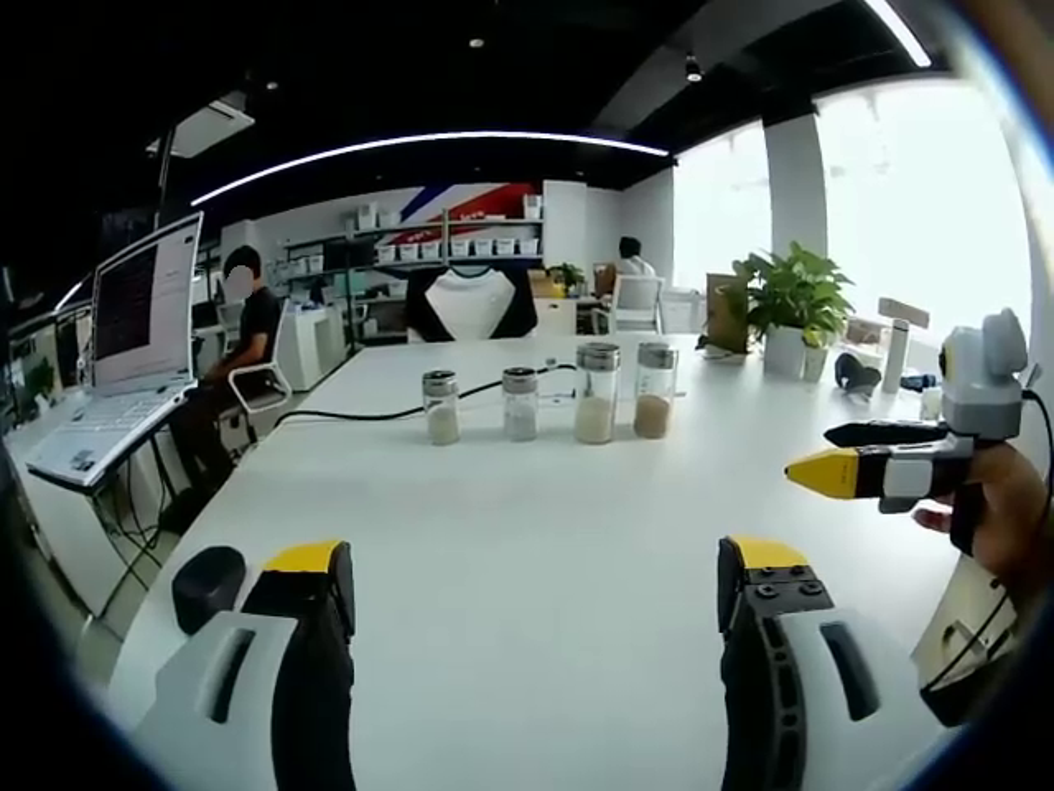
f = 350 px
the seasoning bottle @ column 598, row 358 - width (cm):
5.3
